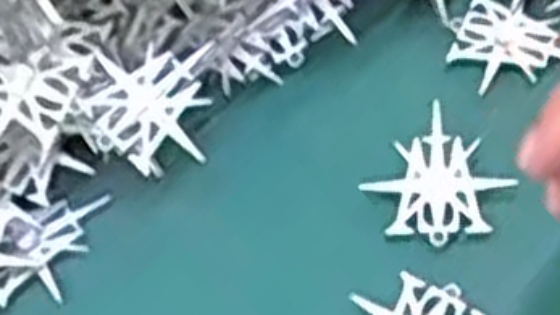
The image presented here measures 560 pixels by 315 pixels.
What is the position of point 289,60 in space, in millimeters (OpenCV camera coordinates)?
(3, -29, 360)

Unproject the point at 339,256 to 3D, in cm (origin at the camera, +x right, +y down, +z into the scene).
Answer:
(1.6, 2.7, 33.1)

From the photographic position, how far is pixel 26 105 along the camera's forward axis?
1.080 feet

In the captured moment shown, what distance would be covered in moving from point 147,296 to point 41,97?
6.1cm

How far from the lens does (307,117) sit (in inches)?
13.84

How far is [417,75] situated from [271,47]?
4.4 centimetres

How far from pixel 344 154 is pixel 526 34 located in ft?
0.222

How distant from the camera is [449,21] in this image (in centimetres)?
36.5

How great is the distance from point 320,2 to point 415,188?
0.206 ft

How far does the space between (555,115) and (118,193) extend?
0.475ft

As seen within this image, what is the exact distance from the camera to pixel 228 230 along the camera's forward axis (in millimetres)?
339

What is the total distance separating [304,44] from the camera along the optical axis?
36.0cm

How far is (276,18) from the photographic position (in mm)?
358

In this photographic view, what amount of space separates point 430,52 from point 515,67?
0.026 metres

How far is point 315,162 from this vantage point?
344 mm

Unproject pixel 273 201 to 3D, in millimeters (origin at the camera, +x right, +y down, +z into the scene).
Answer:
(-2, 12, 341)

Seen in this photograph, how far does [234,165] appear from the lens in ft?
1.142

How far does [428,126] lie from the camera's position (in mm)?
340
